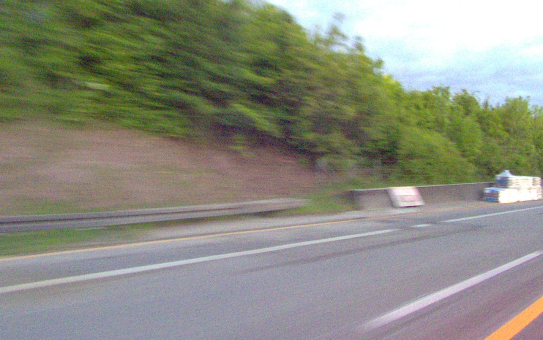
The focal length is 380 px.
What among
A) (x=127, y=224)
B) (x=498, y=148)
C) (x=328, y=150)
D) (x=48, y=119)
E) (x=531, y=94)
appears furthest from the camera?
(x=531, y=94)

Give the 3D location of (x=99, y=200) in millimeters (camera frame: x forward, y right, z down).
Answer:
(12270, -5736, 983)

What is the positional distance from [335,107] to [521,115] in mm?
35019

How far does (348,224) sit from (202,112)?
935cm

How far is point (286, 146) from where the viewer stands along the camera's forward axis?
23139mm

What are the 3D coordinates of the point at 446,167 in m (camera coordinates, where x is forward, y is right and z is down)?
(26.37, 11.91, -0.17)

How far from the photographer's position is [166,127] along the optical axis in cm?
1869

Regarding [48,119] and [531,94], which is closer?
[48,119]

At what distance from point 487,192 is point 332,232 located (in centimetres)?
2037

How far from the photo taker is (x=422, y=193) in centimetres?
2027

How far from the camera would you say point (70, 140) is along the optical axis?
1456cm

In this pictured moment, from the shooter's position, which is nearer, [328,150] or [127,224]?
[127,224]

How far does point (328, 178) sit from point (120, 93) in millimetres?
11742

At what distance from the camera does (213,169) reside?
56.9 ft

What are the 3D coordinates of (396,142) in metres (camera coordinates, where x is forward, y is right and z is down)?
(25.82, 8.36, -1.80)

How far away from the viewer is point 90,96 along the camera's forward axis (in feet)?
53.5

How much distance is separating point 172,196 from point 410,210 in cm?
1069

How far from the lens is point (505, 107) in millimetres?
54626

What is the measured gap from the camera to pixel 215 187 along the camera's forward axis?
52.6 feet

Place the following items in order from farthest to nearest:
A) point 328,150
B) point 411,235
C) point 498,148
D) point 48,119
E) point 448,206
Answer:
point 498,148, point 328,150, point 448,206, point 48,119, point 411,235

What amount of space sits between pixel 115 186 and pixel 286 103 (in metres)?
11.8

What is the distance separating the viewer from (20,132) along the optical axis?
13.7m

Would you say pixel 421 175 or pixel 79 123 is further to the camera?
pixel 421 175
